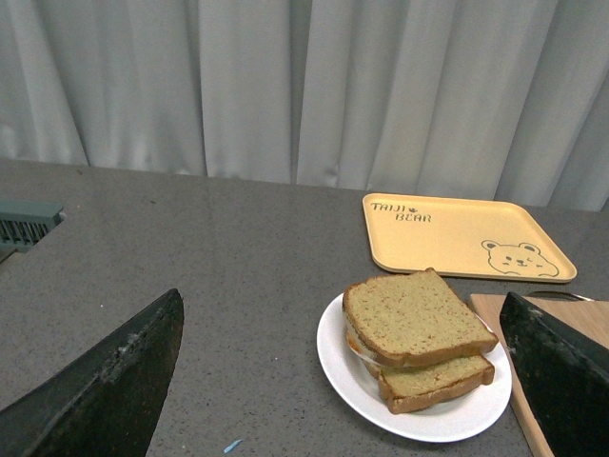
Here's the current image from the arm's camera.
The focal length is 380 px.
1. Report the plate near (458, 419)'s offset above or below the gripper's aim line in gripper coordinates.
251 millimetres down
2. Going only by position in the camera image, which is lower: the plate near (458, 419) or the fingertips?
the plate near (458, 419)
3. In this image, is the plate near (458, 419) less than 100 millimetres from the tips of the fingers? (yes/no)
no
